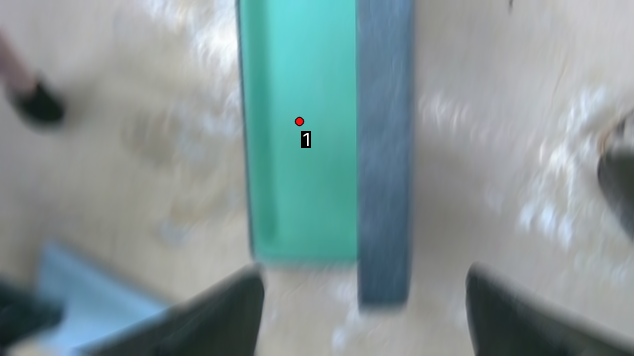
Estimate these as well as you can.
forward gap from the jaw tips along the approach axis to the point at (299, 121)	10.7 cm.
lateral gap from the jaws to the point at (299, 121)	Left: 3.2 cm.
